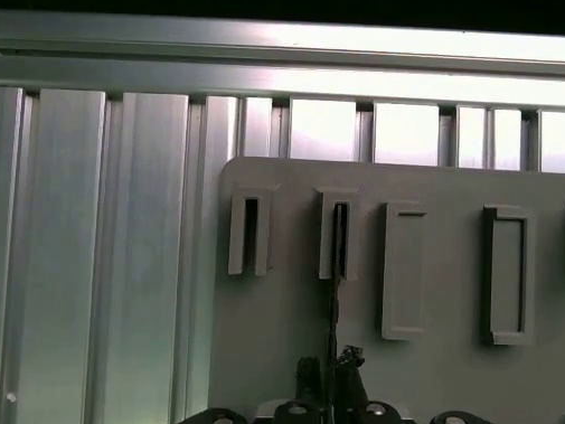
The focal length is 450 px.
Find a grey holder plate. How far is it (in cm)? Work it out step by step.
Position in the image: (473, 314)
Edges: (429, 419), (443, 169)
Size in pixels = √((443 - 429)² + (419 - 169)²) = 250 px
Actual size ≈ 11.3 cm
Distance = focal length · actual size / size in pixels = 450 · 11.3 / 250 = 20.3 cm
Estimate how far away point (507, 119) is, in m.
0.210
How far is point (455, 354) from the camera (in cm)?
19.8
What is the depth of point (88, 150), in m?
0.205
